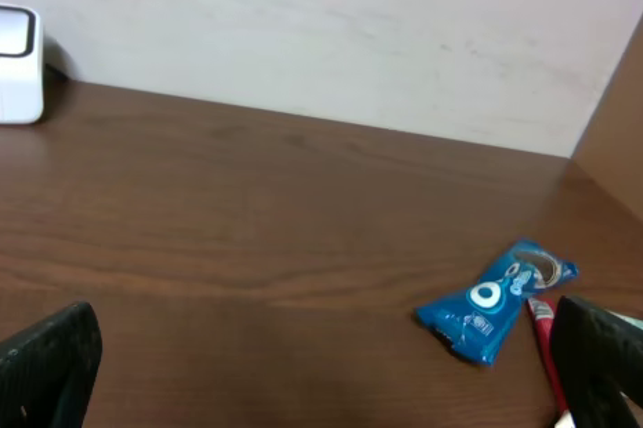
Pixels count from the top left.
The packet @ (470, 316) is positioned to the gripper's right.
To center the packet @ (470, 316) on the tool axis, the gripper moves 10.6 cm right and 14.9 cm down.
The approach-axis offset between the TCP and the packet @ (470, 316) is 17.5 cm.
